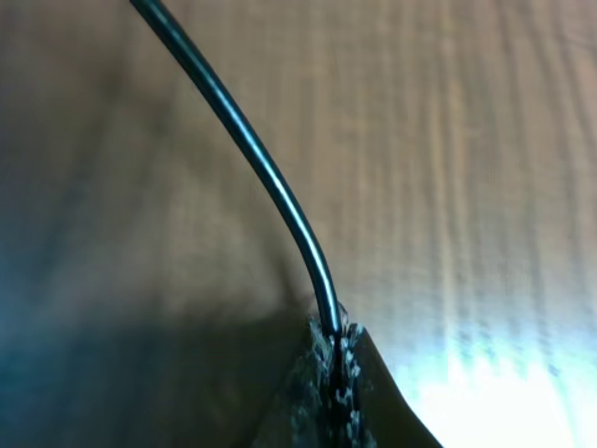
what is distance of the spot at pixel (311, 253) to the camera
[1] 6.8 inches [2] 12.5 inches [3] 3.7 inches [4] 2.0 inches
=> 3
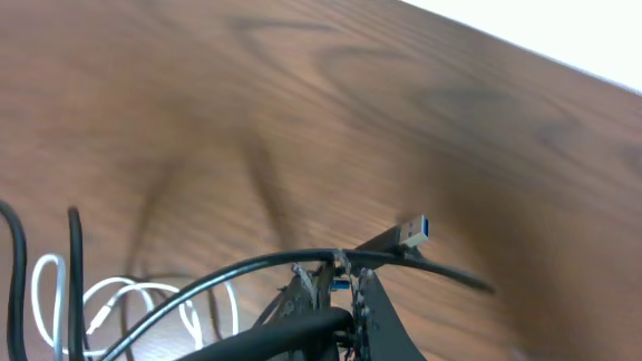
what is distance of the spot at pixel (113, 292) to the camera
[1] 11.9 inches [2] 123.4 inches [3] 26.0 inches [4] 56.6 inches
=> 1
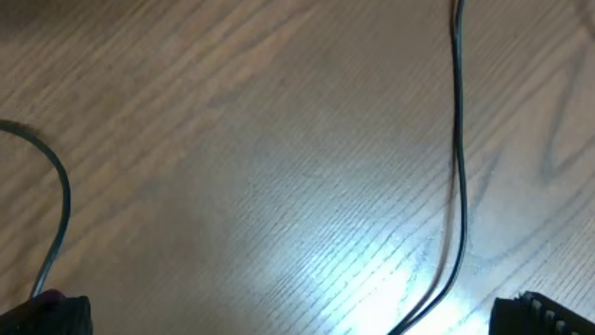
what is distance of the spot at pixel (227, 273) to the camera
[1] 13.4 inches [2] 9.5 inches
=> 1
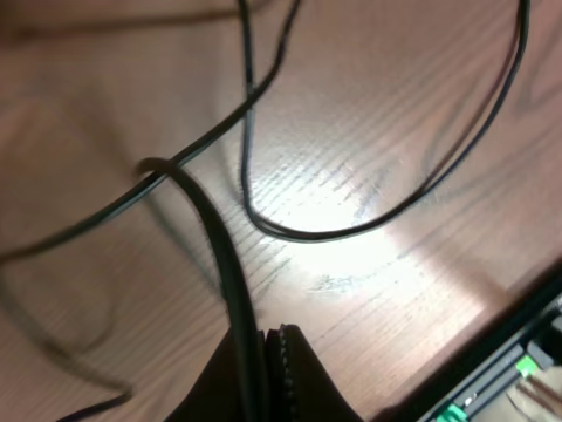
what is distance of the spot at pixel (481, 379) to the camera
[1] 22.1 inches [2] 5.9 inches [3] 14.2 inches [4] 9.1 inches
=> 3
